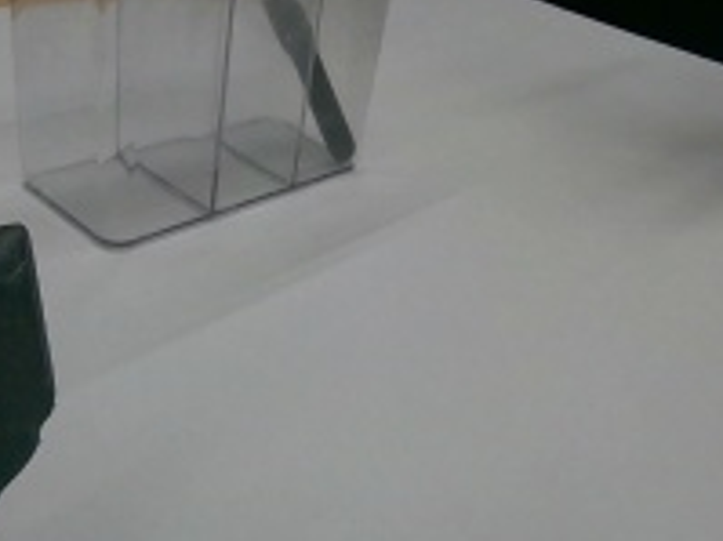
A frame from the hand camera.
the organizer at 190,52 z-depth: 248 mm
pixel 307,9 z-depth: 275 mm
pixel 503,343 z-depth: 261 mm
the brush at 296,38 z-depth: 278 mm
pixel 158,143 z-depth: 256 mm
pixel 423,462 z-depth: 209 mm
